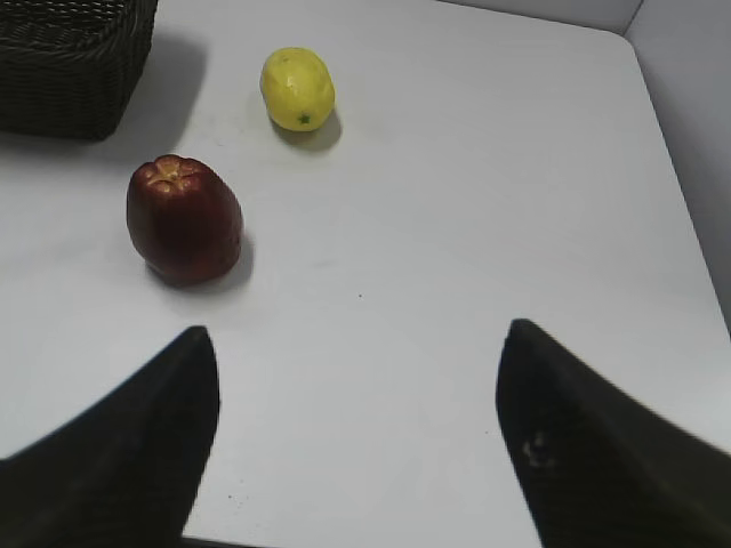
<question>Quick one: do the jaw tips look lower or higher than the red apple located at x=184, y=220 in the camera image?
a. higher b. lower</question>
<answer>b</answer>
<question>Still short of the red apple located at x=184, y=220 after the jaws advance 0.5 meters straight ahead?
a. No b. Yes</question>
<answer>a</answer>
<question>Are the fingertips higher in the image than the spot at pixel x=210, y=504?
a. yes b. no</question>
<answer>a</answer>
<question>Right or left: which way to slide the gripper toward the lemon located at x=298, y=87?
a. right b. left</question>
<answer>b</answer>
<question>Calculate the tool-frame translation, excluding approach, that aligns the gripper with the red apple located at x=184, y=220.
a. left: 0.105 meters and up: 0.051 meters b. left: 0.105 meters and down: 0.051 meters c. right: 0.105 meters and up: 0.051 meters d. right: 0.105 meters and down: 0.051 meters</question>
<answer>b</answer>
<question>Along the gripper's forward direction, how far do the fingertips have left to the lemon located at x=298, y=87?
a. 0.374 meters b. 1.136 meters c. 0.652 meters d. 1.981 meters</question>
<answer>a</answer>
